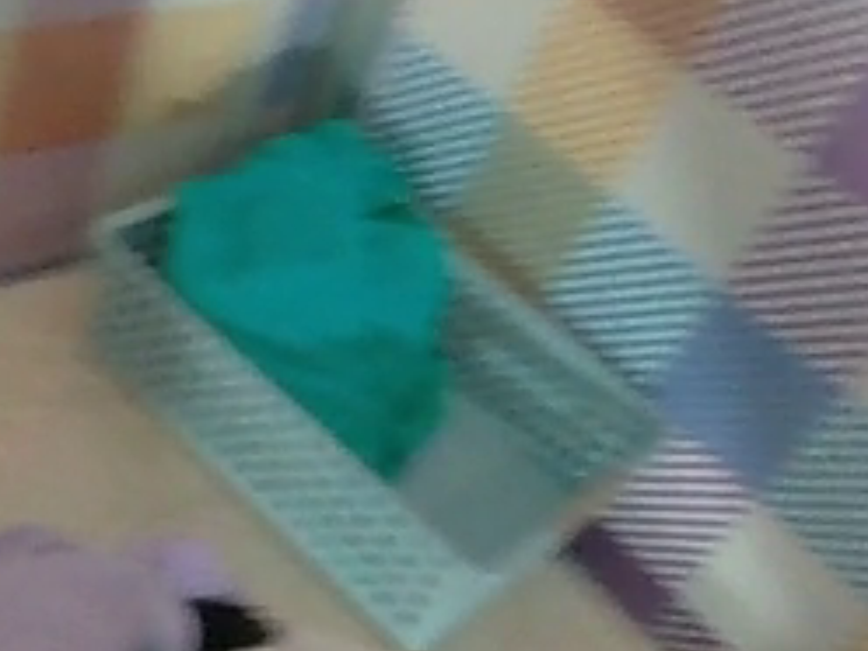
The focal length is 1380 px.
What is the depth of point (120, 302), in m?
0.77
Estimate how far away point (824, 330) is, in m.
0.73
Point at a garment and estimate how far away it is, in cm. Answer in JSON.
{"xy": [320, 285], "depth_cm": 75.2}
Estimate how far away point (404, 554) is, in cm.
68.4
